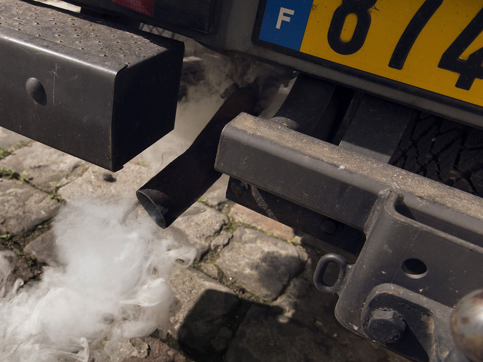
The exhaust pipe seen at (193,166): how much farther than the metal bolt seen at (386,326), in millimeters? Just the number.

113

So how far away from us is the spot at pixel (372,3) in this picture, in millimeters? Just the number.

422

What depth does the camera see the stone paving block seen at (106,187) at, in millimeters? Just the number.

835

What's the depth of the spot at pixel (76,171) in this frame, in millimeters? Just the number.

865

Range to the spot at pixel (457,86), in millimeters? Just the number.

428

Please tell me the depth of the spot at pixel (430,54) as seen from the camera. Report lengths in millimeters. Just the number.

424

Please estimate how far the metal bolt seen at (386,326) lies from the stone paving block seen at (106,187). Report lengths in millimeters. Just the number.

561

